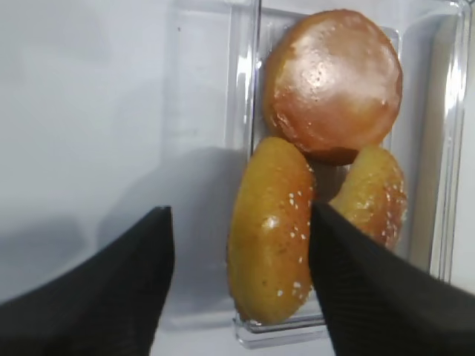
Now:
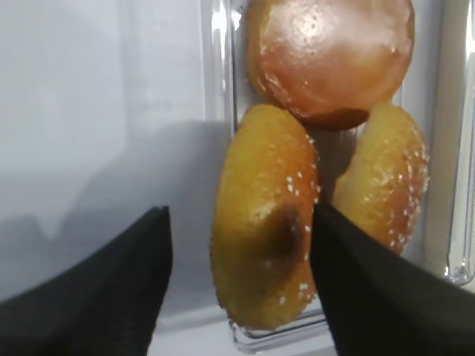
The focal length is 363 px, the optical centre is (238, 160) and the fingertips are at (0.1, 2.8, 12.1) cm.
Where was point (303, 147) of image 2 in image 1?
[303, 172]
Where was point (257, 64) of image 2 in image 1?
[271, 105]
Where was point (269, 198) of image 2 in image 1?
[274, 207]
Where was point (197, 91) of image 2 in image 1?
[221, 123]
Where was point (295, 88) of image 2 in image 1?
[300, 127]
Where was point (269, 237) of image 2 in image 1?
[274, 238]
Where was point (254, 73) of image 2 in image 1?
[268, 112]
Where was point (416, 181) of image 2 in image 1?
[394, 209]
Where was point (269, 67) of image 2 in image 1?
[280, 108]
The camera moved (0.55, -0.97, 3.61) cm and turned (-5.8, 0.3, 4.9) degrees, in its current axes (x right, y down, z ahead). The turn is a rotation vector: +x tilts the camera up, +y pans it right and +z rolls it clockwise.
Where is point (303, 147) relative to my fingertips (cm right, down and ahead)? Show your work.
In image 1: (303, 172)
Lens distortion: small
Without the rotation = (303, 172) rotated by (5.8, -0.3, -4.9) degrees = (300, 130)
Parallax in y = 130 - 147 = -17 px
Pixels from centre = 130 - 160 = -30 px
Depth = (focal length * move down - pixels from centre * move ahead) / parallax = (363 * (-0.97) - (-30) * 3.61) / (-17) = (-352.11 - (-108.3)) / (-17) = -243.81 / (-17) = 14.3 cm
Right of the camera = (x - centre x) * depth / focal length = (303 - 238) * 14.3 / 363 = 2.6 cm
Down from the camera = (y - centre y) * depth / focal length = (147 - 160) * 14.3 / 363 = -0.5 cm
From the fingertips = (right, down, depth) - fingertips = (2.6, -0.5, 14.3) - (0.1, 2.8, 12.1) = (2.5, -3.3, 2.2) cm
Between the fingers? no
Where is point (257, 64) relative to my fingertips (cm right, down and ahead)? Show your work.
In image 1: (271, 105)
Lens distortion: small
Without the rotation = (271, 105) rotated by (5.8, -0.3, -4.9) degrees = (263, 64)
Parallax in x = 263 - 257 = 6 px, too small to triangulate
Estimated depth: about 17.2 cm
Right of the camera = (x - centre x) * depth / focal length = (257 - 238) * 17.2 / 363 = 0.9 cm
Down from the camera = (y - centre y) * depth / focal length = (64 - 160) * 17.2 / 363 = -4.5 cm
From the fingertips = (right, down, depth) - fingertips = (0.9, -4.5, 17.2) - (0.1, 2.8, 12.1) = (0.8, -7.3, 5.1) cm
Between the fingers? no
